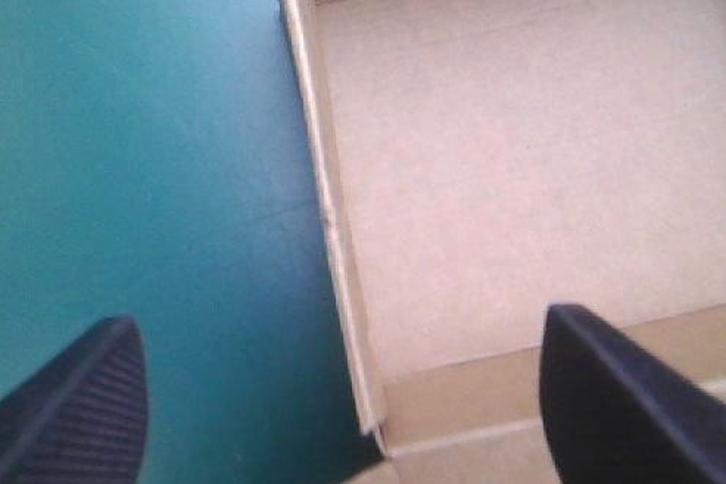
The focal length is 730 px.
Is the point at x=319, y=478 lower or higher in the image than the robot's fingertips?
In the image, the point at x=319, y=478 appears lower than the robot's fingertips.

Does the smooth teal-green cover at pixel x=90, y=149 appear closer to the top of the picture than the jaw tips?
Yes.

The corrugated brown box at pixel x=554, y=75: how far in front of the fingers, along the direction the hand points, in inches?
The corrugated brown box at pixel x=554, y=75 is 9.1 inches ahead.

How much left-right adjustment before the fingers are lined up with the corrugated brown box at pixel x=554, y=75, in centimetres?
That's 10.3 centimetres right.

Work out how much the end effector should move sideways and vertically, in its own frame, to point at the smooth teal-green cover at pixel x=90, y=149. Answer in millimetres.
Aligning the claw with the smooth teal-green cover at pixel x=90, y=149 in the end effector's frame takes 111 millimetres left and 37 millimetres down.

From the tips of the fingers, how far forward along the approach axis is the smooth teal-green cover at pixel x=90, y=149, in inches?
Estimated 8.5 inches.

